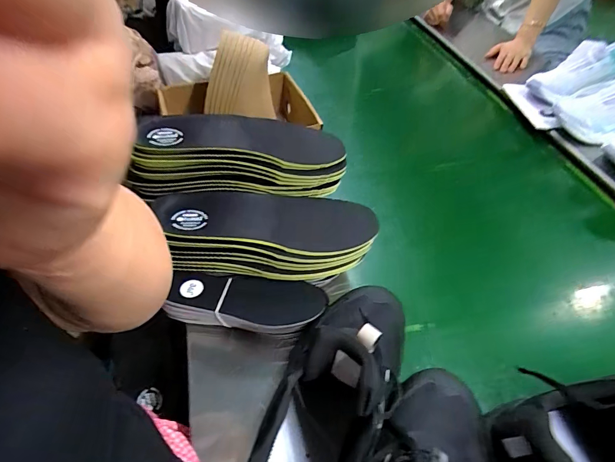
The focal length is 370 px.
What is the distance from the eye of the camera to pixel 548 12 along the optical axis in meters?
1.00

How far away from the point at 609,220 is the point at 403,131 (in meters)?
0.66

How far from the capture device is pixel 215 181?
502 millimetres

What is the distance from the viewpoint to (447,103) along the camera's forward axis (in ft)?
4.01

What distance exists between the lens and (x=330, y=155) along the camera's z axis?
51.4 cm

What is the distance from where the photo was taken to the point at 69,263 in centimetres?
11.3

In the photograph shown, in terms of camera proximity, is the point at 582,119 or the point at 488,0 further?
the point at 488,0

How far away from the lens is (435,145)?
128.5cm

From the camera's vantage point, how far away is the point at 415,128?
1247 mm

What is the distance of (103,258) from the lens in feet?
0.40

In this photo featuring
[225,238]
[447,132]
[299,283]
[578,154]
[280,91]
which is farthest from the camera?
[447,132]

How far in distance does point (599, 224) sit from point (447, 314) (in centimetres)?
41.4

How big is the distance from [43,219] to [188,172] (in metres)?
0.43

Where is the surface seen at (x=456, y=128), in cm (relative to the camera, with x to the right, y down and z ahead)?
(51.2, -35.2, 127.8)

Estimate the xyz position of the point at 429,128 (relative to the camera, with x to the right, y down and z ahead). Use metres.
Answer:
(0.410, -0.345, 1.258)

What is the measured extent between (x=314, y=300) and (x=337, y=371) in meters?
0.15

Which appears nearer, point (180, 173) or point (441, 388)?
point (441, 388)

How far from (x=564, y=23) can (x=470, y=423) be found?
132.0 centimetres

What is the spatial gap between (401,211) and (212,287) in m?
0.38

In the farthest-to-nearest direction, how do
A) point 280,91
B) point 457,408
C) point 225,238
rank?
point 280,91 > point 225,238 > point 457,408

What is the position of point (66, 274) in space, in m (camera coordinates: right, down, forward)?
(-0.076, 0.014, 0.118)

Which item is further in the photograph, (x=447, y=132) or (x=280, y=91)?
(x=447, y=132)

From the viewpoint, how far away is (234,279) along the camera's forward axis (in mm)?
479
